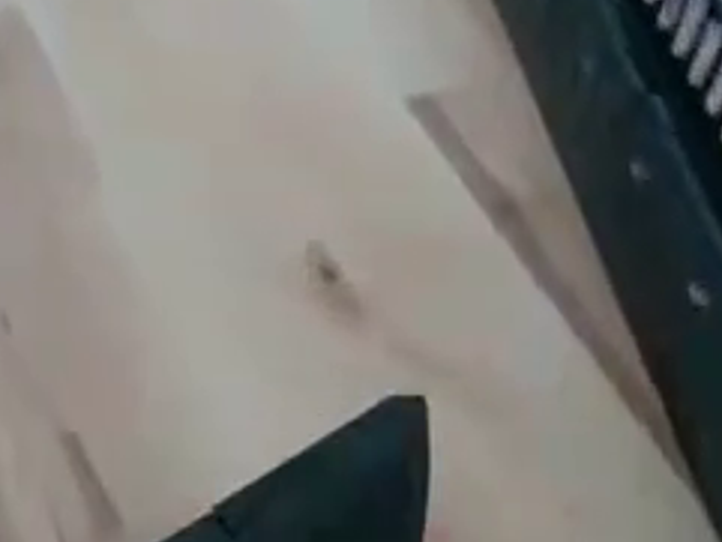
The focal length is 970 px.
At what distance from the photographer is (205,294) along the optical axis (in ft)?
0.81

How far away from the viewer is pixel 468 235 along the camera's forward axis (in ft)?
0.89

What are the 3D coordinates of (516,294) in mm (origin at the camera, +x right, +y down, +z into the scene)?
(42, 6, 258)

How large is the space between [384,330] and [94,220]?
0.08 m

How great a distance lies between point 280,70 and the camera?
0.30 meters

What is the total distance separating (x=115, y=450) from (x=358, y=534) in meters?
0.15

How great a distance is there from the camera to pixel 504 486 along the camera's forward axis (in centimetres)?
22.2

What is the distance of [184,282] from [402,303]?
0.05m

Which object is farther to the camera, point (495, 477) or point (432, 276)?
point (432, 276)

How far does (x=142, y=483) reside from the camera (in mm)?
216

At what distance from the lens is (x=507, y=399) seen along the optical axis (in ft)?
0.78

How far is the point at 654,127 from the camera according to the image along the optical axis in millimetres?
239

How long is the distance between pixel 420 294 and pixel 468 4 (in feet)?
0.43

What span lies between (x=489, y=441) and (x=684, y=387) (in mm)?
49

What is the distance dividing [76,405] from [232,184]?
7.5 cm

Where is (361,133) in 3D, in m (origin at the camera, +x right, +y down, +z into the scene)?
(0.001, -0.041, 0.291)

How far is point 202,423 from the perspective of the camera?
0.23 m

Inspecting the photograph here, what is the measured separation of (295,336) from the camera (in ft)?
0.80

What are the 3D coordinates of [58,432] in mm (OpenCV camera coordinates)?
(-62, 34, 222)
